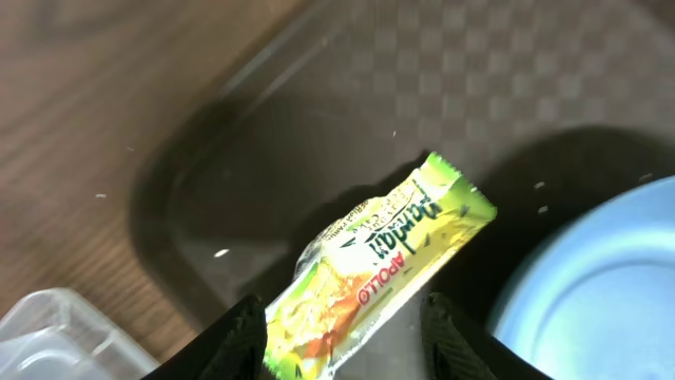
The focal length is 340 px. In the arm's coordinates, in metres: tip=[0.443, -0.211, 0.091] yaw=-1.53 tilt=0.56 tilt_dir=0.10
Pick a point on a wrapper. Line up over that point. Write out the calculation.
Wrapper: pixel (369, 262)
Spot straight below the gripper: (343, 274)
Offset right in the picture ≈ 0.013 m
Offset up in the picture ≈ 0.006 m
Picture right, in the arm's axes = (cos(yaw), sin(yaw)) = (cos(-1.53), sin(-1.53)) = (0.041, -0.999)
Picture up, in the arm's axes = (-sin(yaw), cos(yaw)) = (0.999, 0.041)
Move = offset right × picture right + offset up × picture up = 0.013 × (0.041, -0.999) + 0.006 × (0.999, 0.041) = (0.007, -0.013) m
Goal = tip + move = (0.443, -0.211) + (0.007, -0.013) = (0.450, -0.224) m
Length of the move = √(0.007² + (-0.013)²) = 0.015 m
Lined up already (within 0.02 m)? 0.015 < 0.02, so yes
